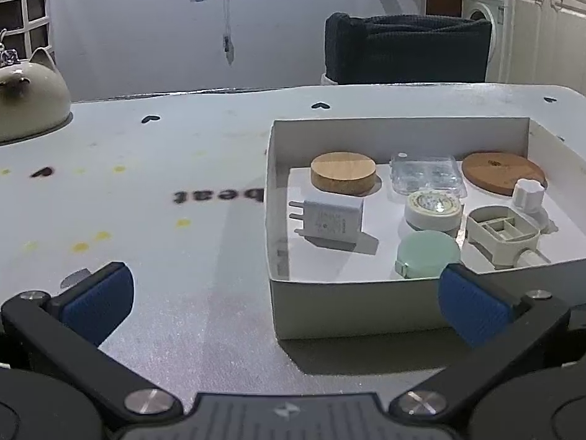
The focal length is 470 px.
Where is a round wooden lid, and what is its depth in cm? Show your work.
Position in the image: (343, 173)
Edge pixels: (310, 169), (377, 177)
Apparent size = √((377 − 310)² + (177 − 169)²) = 67 px
Actual size ≈ 6.7 cm
Depth = focal length × actual size ÷ apparent size = 470 × 6.7 ÷ 67 = 47.0 cm
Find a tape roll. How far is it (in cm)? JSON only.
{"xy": [433, 209], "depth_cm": 38.6}
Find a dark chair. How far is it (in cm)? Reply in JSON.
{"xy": [408, 48], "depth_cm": 91.3}
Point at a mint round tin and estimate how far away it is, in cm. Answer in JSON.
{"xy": [427, 253], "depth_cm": 33.6}
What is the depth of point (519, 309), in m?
0.091
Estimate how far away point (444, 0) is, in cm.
328.0
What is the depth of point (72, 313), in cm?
9.8
